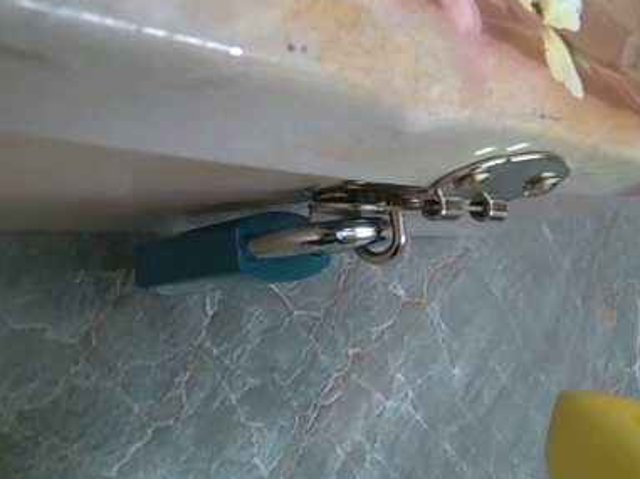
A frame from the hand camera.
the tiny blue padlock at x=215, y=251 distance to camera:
4.1 inches
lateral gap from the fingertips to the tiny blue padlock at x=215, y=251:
Left: 0.3 inches
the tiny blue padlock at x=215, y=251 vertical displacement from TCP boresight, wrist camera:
Up: 0.6 inches
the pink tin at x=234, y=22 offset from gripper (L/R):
Left: 0.1 inches
